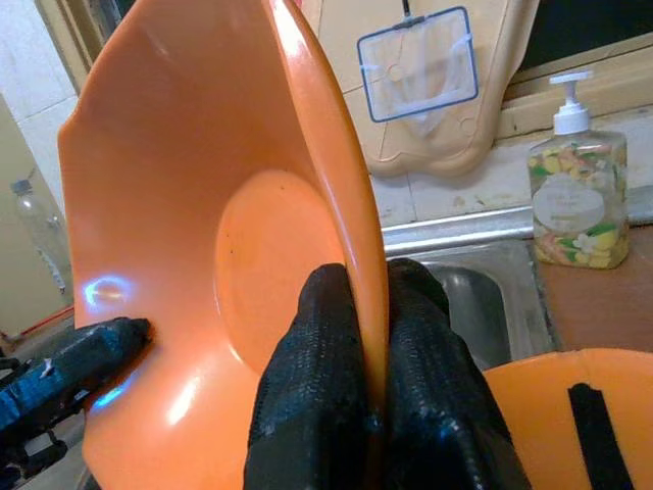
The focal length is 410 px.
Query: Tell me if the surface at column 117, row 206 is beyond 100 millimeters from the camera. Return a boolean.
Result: True
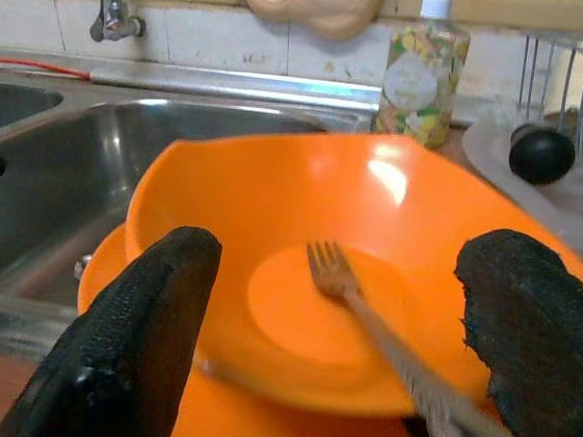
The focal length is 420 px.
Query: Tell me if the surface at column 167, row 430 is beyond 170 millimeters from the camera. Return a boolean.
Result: False
